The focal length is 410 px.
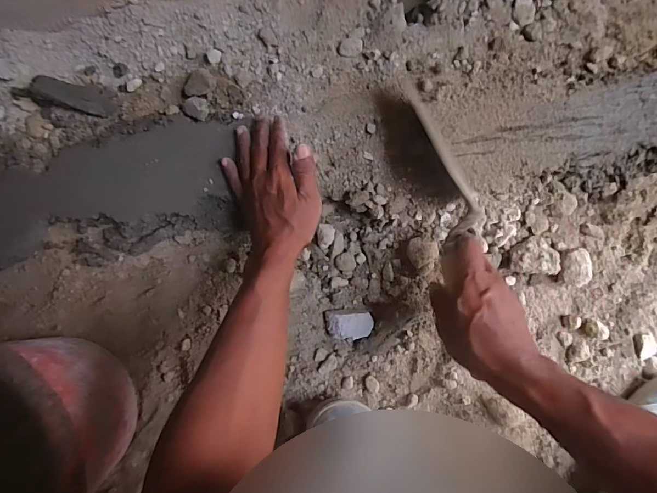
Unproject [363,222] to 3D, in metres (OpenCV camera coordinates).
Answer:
(0.043, -0.029, 0.498)

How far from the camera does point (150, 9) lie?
1.513 feet

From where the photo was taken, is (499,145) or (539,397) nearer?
(539,397)

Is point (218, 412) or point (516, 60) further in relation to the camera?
point (516, 60)

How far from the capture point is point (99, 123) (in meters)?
0.503

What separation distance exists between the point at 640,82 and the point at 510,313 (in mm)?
315

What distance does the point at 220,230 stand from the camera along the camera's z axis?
19.86 inches

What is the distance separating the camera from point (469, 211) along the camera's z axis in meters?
0.404

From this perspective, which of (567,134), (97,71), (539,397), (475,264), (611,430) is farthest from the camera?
(97,71)

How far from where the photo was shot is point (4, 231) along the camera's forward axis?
0.520 m

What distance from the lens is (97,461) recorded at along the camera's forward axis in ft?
1.388

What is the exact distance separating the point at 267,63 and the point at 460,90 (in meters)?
0.234

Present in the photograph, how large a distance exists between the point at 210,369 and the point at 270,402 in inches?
2.31

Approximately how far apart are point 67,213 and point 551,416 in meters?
0.552

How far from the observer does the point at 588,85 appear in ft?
1.475

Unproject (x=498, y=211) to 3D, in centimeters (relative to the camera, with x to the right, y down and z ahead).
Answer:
(19.4, -4.0, 46.2)

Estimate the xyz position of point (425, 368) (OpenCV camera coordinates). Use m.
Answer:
(0.118, 0.149, 0.494)

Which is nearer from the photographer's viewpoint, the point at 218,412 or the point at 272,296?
the point at 218,412

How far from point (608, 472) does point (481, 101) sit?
369 millimetres

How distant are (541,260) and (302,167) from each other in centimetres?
28.2

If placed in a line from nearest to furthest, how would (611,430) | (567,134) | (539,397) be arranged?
1. (611,430)
2. (539,397)
3. (567,134)

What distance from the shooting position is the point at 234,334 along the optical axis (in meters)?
0.352

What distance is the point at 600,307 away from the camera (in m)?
0.479
